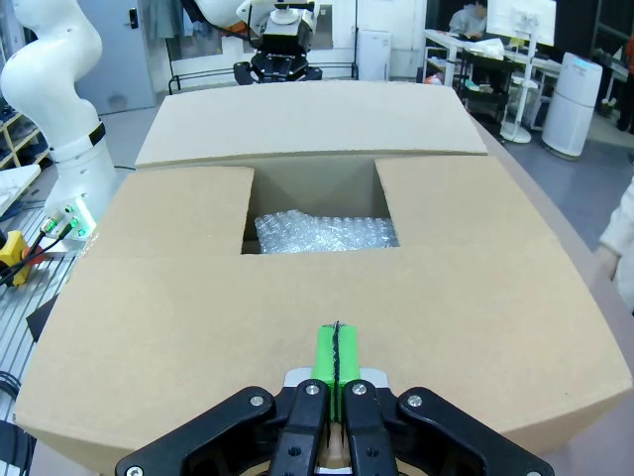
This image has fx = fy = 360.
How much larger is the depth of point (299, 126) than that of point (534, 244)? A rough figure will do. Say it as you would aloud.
Eleven centimetres
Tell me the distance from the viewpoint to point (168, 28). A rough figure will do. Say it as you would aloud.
Three hundred one centimetres
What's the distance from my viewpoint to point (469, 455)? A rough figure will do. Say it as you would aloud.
Eight centimetres
